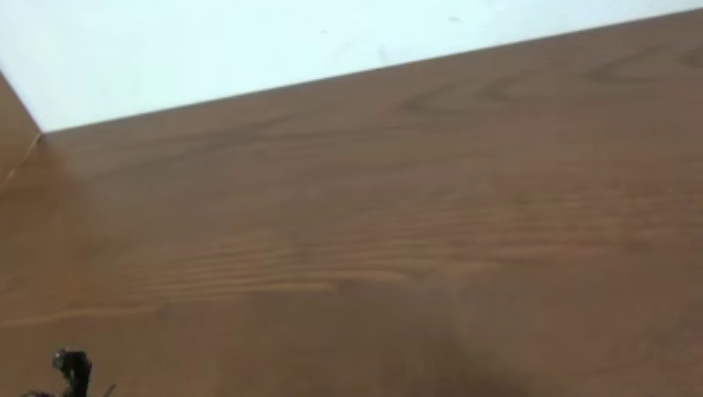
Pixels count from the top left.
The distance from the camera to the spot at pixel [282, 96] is 0.744 meters.
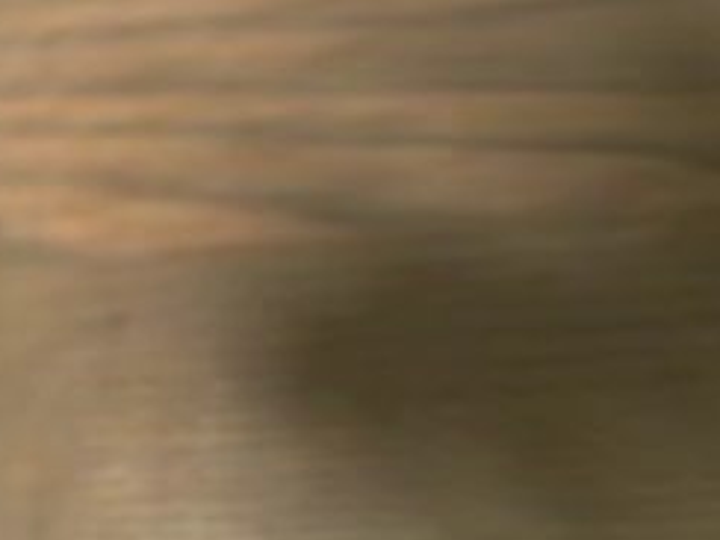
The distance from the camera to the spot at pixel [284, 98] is 0.237 meters.
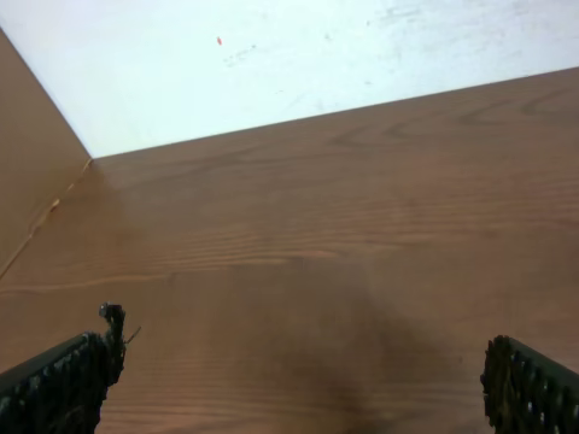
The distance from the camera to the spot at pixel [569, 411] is 0.066 meters.
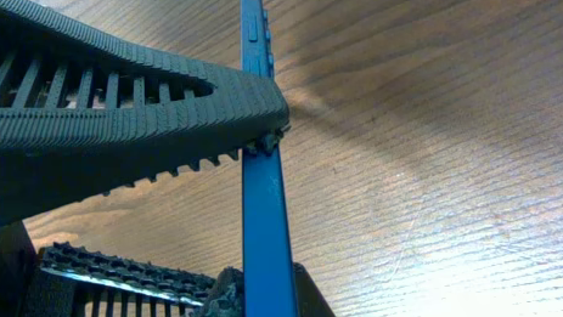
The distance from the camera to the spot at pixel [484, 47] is 0.212 meters.
